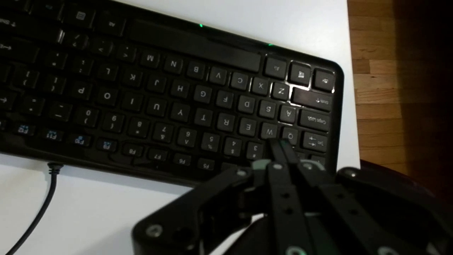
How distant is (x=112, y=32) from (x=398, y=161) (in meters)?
1.19

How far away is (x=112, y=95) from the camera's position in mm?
202

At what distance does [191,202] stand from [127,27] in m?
0.17

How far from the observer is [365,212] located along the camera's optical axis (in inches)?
3.51

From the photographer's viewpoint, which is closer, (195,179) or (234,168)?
(234,168)

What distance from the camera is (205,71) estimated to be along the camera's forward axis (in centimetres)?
22.0

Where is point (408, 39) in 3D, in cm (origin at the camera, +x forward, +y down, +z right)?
(113.7, -39.2, 78.7)

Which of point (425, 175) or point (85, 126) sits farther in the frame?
point (425, 175)

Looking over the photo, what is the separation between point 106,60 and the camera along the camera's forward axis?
0.21 meters

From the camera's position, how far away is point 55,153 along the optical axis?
0.19 metres

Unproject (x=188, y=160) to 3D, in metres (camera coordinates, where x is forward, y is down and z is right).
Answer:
(0.204, 0.025, -0.031)

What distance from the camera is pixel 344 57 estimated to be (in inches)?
10.23

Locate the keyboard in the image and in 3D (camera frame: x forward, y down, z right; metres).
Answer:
(180, 88), at (0.212, -0.032, -0.039)

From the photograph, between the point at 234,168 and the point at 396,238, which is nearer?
the point at 396,238

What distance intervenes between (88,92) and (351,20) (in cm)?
117.7

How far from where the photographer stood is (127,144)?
0.649ft

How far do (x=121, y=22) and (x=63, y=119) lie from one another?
89 mm

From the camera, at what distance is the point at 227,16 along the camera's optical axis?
0.809ft
